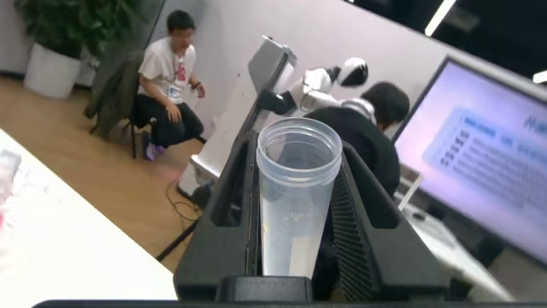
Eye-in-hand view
Q1. Tell me how far into the scene the spot at pixel column 145, row 164 sits, measured from the camera.
(a) 1.33 m (b) 0.46 m (c) 0.79 m (d) 2.25 m
A1. d

Q2. If I'm looking through this camera, how far away is the spot at pixel column 221, row 151?
(a) 2.04 m (b) 1.38 m
A2. a

Q3. Which lies at a shorter distance from the camera: the spot at pixel column 110, row 185 or the spot at pixel column 459, row 256?
(a) the spot at pixel column 110, row 185 (b) the spot at pixel column 459, row 256
A3. b

